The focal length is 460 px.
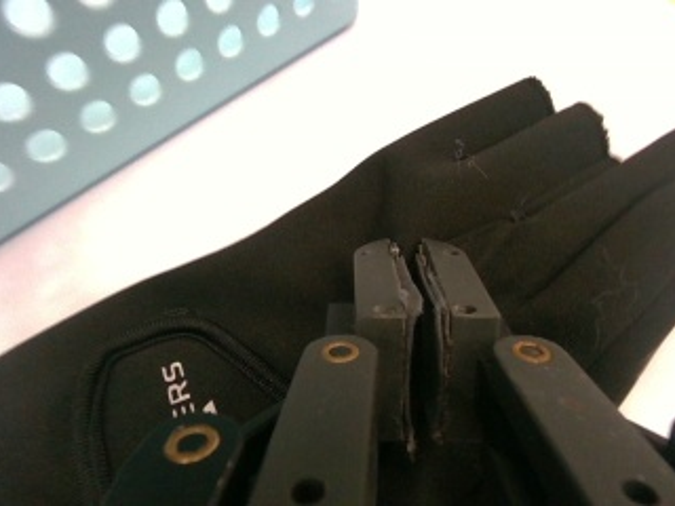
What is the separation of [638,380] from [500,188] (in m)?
0.056

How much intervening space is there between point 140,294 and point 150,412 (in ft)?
0.082

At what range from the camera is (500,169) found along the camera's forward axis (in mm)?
122

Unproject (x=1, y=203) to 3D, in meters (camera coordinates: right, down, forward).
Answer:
(-0.089, -0.013, 0.127)

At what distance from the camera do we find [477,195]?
11.8 centimetres

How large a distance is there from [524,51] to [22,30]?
0.506 feet

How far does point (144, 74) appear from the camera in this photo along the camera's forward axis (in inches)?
5.17

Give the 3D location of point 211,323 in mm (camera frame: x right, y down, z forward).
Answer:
(-26, 15, 99)

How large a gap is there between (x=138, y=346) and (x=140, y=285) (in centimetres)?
1.4

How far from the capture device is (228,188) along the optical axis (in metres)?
0.142

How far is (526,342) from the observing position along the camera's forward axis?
6.9 cm

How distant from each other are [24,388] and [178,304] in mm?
32

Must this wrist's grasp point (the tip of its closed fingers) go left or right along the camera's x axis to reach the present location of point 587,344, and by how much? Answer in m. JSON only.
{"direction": "right", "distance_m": 0.037}

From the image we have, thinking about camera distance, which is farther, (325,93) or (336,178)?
(325,93)

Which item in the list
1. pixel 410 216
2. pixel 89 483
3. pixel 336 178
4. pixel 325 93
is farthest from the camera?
pixel 325 93

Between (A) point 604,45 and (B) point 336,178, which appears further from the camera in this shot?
(A) point 604,45

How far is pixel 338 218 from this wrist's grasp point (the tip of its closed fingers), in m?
0.023

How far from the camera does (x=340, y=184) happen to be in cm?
12.5

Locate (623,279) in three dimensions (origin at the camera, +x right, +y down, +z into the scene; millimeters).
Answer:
(65, 6, 101)

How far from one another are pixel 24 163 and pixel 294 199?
7.1cm

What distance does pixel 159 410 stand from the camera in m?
0.092

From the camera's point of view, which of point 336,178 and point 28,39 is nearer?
point 28,39

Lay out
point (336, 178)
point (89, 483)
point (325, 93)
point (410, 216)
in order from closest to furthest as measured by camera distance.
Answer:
point (89, 483) → point (410, 216) → point (336, 178) → point (325, 93)

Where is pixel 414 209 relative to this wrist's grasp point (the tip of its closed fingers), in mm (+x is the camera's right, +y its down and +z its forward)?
(4, -17, 4)

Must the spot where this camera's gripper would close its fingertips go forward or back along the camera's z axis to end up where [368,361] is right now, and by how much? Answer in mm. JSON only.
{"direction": "back", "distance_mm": 45}

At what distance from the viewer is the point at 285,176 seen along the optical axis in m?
0.144

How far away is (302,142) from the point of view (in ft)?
0.491
